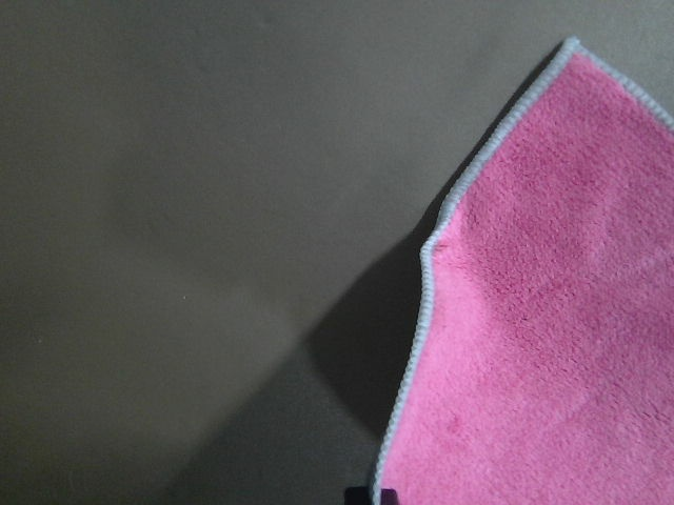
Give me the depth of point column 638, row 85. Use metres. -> Somewhere near 0.225 metres.
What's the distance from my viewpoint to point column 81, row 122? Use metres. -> The depth is 0.216 metres.
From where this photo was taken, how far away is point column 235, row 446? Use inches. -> Roughly 9.2 inches from the viewpoint.
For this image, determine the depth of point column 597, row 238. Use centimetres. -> I'd say 22.7 centimetres.
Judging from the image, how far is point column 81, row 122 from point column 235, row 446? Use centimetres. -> approx 16.4 centimetres
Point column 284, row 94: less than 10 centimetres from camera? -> No
